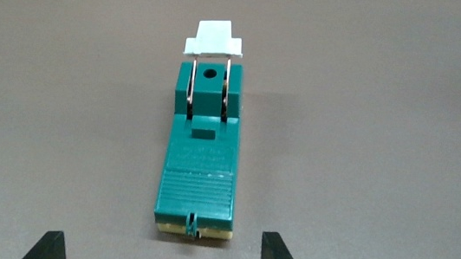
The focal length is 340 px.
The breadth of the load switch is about 43 millimetres.
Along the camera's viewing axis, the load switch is 194 millimetres out.
